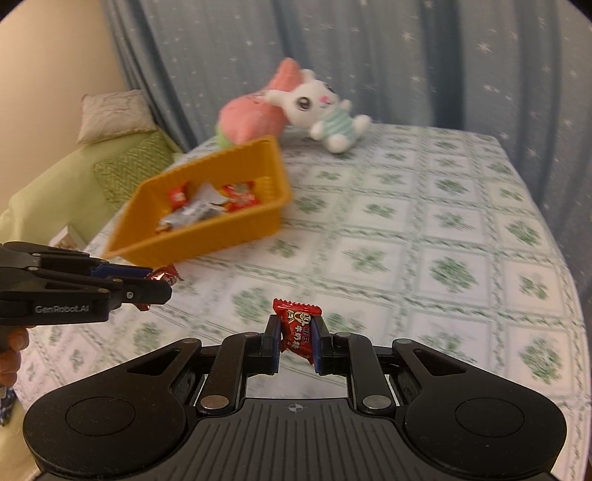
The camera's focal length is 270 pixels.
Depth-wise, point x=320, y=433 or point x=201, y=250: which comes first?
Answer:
Point x=320, y=433
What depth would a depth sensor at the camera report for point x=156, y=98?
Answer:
117.8 centimetres
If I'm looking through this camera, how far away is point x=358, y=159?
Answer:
47.1 centimetres
